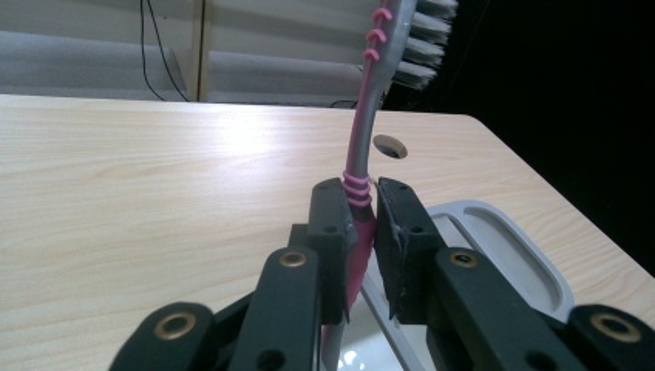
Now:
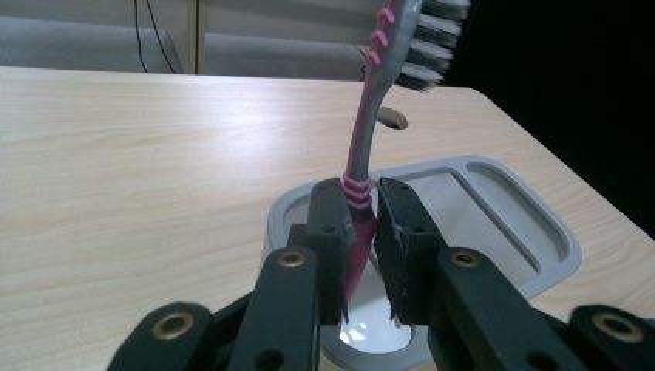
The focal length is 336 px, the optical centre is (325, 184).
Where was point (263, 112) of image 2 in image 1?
[266, 140]
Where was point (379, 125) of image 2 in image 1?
[378, 154]
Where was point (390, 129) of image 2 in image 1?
[389, 158]
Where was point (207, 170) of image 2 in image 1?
[211, 201]
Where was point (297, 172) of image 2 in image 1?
[298, 202]
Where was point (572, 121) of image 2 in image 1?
[566, 145]
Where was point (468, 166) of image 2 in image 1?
[466, 210]
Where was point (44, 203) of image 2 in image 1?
[51, 234]
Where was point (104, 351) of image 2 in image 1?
out of view
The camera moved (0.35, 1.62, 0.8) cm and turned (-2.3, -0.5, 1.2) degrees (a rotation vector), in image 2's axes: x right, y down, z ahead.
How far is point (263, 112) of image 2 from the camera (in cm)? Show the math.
In image 1: (266, 140)
Lens distortion: small
With the camera's turn undone = (266, 140) rotated by (2.3, 0.5, -1.2) degrees = (268, 128)
Disparity in y = 128 - 112 = 16 px
Pixels from centre = 128 - 184 = -56 px
Depth = (focal length * move down - pixels from centre * move ahead) / disparity = (336 * 1.62 - (-56) * 0.8) / 16 = (544.32 - (-44.8)) / 16 = 589.12 / 16 = 36.8 cm
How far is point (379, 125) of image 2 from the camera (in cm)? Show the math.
In image 1: (378, 154)
Lens distortion: small
With the camera's turn undone = (378, 154) rotated by (2.3, 0.5, -1.2) degrees = (380, 139)
Disparity in y = 139 - 125 = 14 px
Pixels from centre = 139 - 184 = -45 px
Depth = (focal length * move down - pixels from centre * move ahead) / disparity = (336 * 1.62 - (-45) * 0.8) / 14 = (544.32 - (-36)) / 14 = 580.32 / 14 = 41.5 cm
